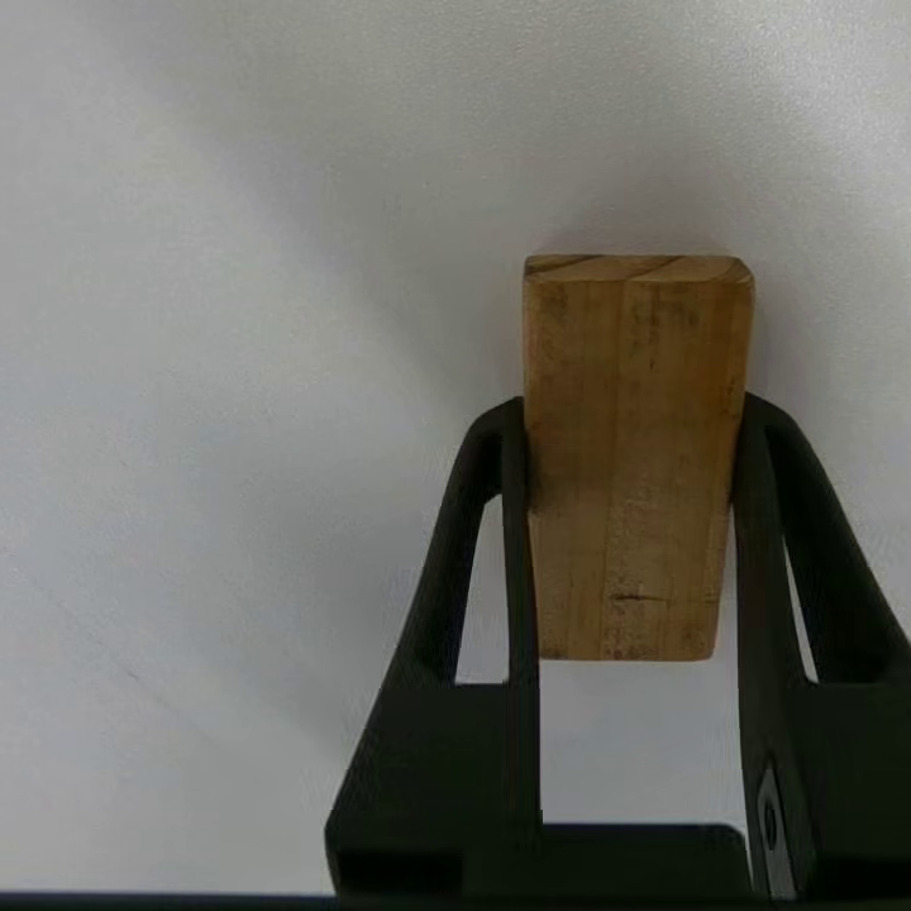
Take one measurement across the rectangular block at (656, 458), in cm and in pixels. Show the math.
Actual span ≈ 3.4 cm
Endpoints: (529, 458), (734, 458)
Apparent span = 734 − 529 = 205 px
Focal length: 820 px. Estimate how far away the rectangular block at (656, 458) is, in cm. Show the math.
Distance from the camera = focal length × actual span / apparent span = 820 × 3.4 / 205 = 13.6 cm
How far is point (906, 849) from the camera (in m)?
0.08
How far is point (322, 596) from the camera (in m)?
0.14
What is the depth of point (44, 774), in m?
0.15
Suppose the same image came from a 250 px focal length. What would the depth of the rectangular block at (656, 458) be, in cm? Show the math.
Distance from the camera = focal length × actual span / apparent span = 250 × 3.4 / 205 = 4.1 cm
